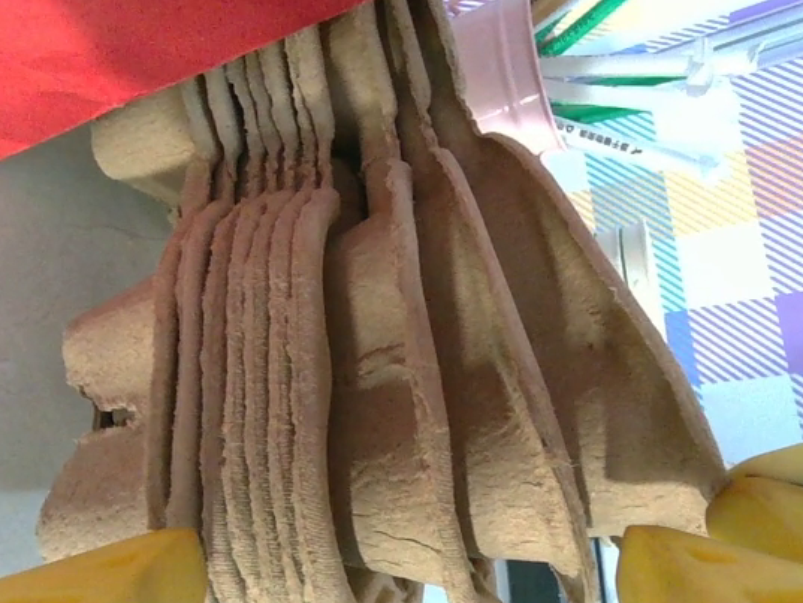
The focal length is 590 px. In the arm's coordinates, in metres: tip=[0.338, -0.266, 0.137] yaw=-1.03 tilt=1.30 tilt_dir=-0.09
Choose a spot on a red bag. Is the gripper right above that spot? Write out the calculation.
Red bag: pixel (39, 54)
Where the gripper would land: (409, 559)
Error right in the picture ≈ -0.048 m
Error up in the picture ≈ 0.093 m
Picture right, in the arm's axes = (cos(yaw), sin(yaw)) = (cos(-1.03), sin(-1.03)) = (0.515, -0.857)
Picture up, in the arm's axes = (-sin(yaw), cos(yaw)) = (0.857, 0.515)
Move = error right × picture right + error up × picture up = -0.048 × (0.515, -0.857) + 0.093 × (0.857, 0.515) = (0.055, 0.089) m
Target = tip + move = (0.338, -0.266) + (0.055, 0.089) = (0.393, -0.177) m
Distance to move = √(0.055² + 0.089²) = 0.105 m
Lined up (within 0.02 m)? 0.105 ≥ 0.02, so no
